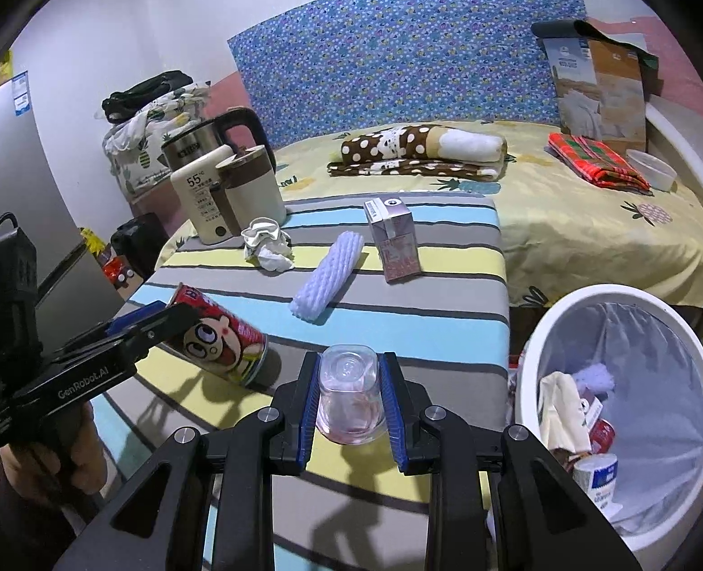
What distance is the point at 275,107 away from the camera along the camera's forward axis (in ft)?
4.305

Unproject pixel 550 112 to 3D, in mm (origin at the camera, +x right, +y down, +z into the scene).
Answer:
(988, -865, 904)

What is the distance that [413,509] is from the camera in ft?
0.390

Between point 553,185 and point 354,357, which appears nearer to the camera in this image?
point 354,357

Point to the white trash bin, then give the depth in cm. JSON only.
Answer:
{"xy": [534, 341], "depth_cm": 17.5}

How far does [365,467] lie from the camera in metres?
0.148

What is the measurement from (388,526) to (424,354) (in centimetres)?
12.8

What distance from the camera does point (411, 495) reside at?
12.6cm

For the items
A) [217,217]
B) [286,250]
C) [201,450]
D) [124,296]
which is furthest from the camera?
[124,296]

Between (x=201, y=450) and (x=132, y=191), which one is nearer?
(x=201, y=450)

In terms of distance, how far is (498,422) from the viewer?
14.7cm

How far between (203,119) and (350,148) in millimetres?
920

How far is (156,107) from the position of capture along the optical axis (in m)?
0.767

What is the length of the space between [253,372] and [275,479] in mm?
87

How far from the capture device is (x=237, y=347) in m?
0.193

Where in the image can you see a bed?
(579, 219)

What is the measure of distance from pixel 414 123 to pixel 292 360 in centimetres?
132.9

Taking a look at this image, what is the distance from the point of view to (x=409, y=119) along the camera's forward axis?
3.946 ft

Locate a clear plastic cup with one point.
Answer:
(349, 393)

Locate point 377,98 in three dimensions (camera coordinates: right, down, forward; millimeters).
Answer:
(134, -947, 1169)
